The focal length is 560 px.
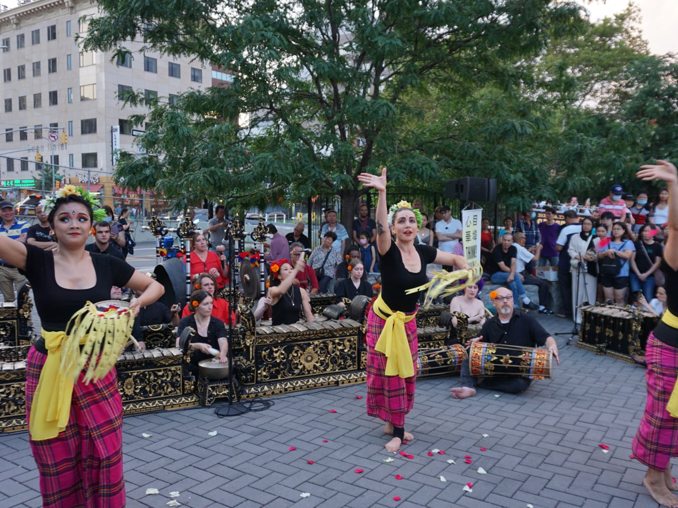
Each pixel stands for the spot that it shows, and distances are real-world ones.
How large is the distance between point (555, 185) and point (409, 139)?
9.72 feet

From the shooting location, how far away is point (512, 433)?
528cm

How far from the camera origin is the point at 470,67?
10422mm

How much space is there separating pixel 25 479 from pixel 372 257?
25.3 feet

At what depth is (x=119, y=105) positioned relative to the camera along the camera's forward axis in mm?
41106

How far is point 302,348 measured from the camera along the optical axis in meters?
6.68

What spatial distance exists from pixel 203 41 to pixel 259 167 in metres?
2.73

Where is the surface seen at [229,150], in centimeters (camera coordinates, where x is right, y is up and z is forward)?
(-179, 170, 937)

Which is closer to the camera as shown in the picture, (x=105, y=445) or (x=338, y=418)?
(x=105, y=445)

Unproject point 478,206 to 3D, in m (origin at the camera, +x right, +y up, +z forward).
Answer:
(3.35, 1.15, 13.27)

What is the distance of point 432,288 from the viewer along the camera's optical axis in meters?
4.85

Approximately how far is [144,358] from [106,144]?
4032 cm

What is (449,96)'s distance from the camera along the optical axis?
11.6 meters

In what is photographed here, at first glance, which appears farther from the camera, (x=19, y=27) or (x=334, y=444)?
(x=19, y=27)

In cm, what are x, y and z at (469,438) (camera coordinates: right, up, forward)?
(122, -172, 518)

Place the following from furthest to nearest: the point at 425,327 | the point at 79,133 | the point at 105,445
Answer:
the point at 79,133 → the point at 425,327 → the point at 105,445

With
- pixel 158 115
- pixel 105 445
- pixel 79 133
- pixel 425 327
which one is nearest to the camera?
pixel 105 445

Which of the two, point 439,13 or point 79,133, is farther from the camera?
point 79,133

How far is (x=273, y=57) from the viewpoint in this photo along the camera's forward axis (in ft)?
28.6

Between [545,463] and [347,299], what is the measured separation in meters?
4.07

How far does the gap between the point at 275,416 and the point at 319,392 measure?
0.90m

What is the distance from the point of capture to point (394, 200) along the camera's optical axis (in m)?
12.9

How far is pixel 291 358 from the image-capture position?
6613mm
